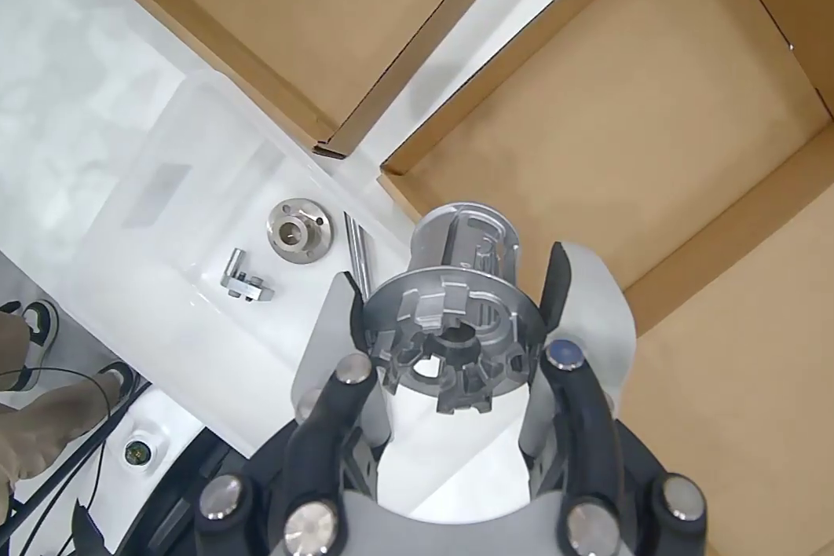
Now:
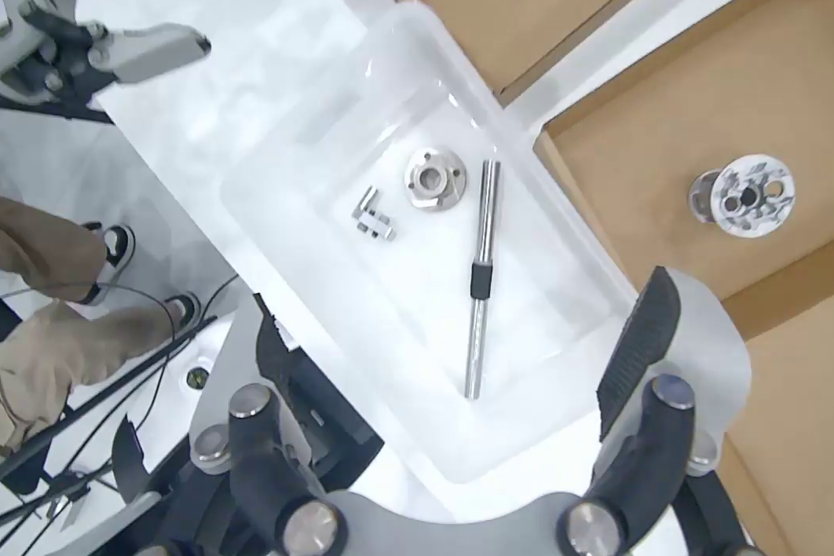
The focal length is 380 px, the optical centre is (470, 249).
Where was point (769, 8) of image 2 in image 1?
[604, 0]
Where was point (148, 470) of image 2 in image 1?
[112, 550]
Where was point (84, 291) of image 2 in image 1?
[13, 378]
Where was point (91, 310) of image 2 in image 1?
[25, 396]
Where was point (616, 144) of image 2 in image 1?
[475, 164]
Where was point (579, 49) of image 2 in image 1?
[419, 73]
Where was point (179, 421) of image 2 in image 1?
[129, 497]
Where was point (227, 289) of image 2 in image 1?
hidden
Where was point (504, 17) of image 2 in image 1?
[335, 53]
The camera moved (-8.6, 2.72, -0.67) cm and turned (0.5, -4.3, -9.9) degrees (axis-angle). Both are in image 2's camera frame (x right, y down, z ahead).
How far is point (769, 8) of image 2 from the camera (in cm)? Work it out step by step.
Same point in image 1: (604, 0)
Lens distortion: too large to triangulate
Depth ≈ 28.6 cm
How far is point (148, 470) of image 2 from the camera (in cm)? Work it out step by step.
Same point in image 1: (112, 550)
Lens distortion: too large to triangulate
Depth ≈ 73.8 cm
